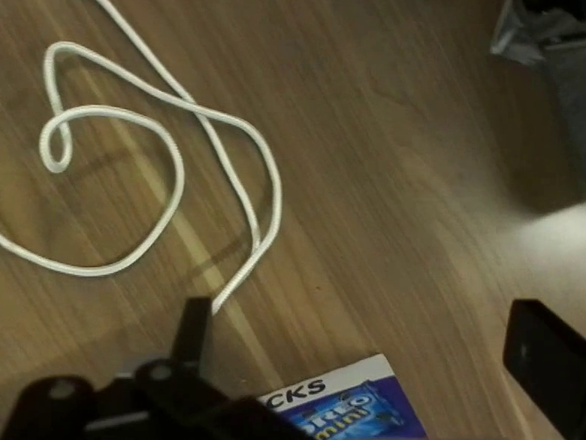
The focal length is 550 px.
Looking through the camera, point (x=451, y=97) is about 410mm away.
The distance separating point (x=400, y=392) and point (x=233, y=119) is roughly 229mm.
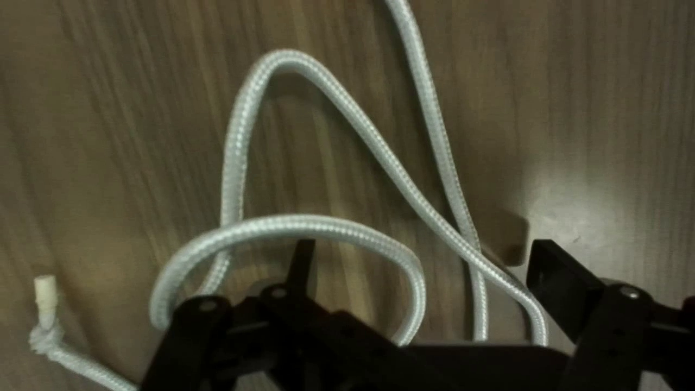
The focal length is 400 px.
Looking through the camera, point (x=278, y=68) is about 136mm away.
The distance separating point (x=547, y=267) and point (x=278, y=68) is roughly 120mm.
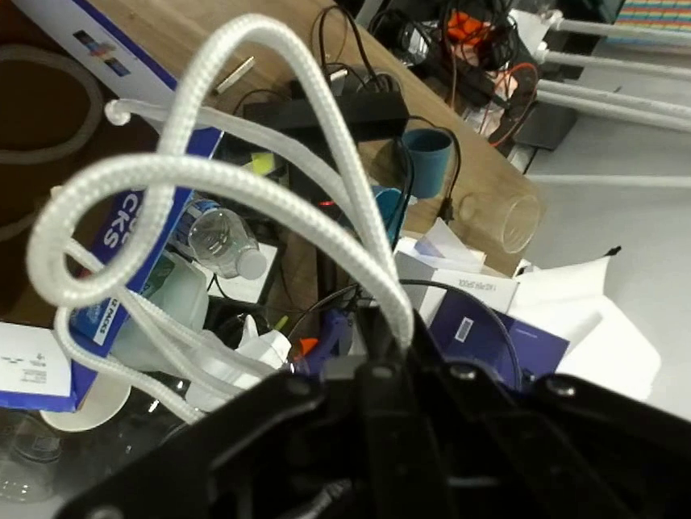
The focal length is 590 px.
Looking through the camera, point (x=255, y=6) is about 647mm away.
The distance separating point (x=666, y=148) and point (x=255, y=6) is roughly 1842mm.
